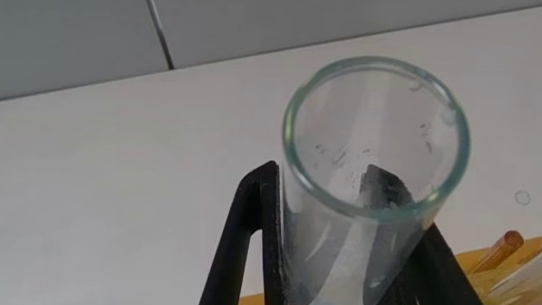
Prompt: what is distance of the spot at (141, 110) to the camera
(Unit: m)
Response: ~0.355 m

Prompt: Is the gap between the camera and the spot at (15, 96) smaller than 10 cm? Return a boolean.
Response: False

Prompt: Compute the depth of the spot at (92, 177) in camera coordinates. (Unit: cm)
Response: ~33.3 cm

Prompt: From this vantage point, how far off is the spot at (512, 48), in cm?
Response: ~36.3 cm

